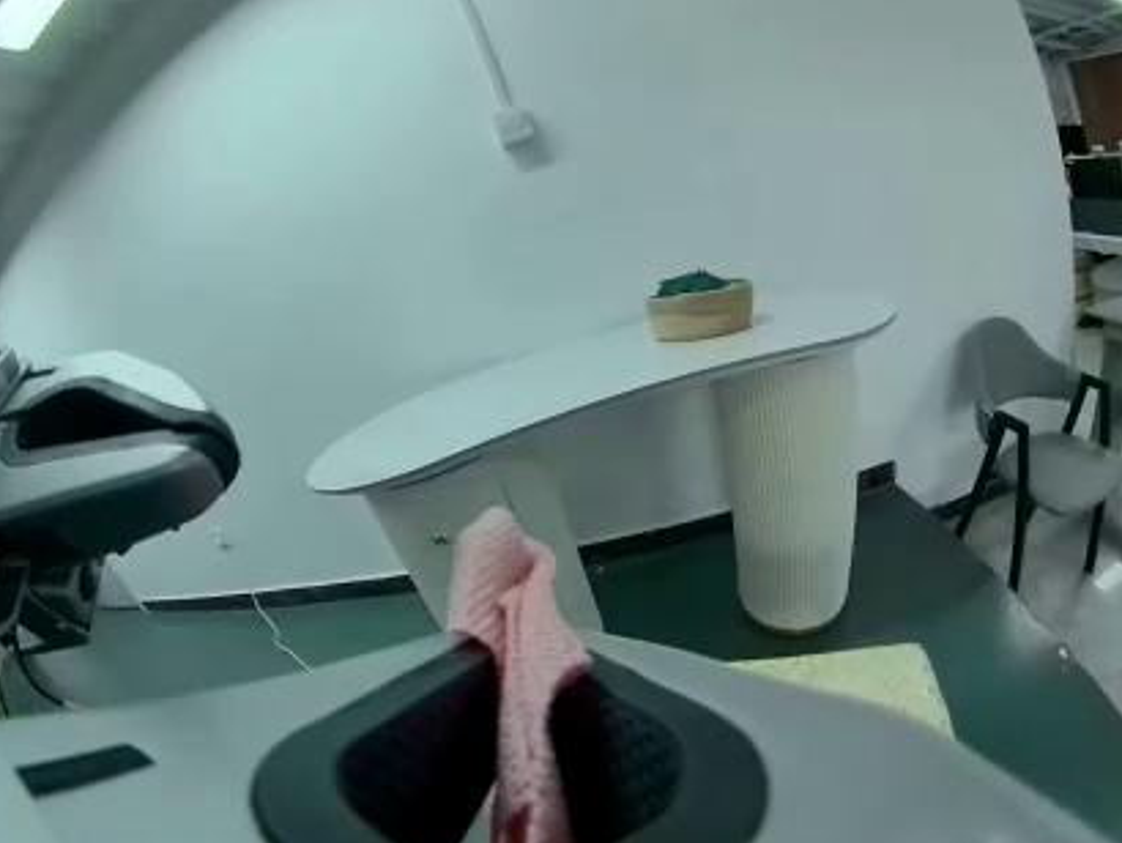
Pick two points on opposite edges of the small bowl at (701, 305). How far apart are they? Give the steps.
Actual span ≈ 19.3 cm
Edge pixels: (649, 306), (751, 306)
Span in pixels = 751 - 649 = 102 px
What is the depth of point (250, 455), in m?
1.44
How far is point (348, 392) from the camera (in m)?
1.28
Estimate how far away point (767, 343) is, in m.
0.61
